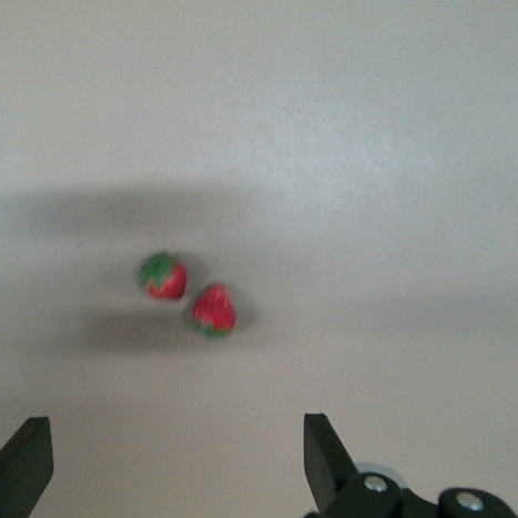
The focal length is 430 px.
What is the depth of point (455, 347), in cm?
31.2
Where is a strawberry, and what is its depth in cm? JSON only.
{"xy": [163, 272], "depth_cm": 28.3}
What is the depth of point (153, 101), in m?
0.290
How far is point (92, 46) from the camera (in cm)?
28.5
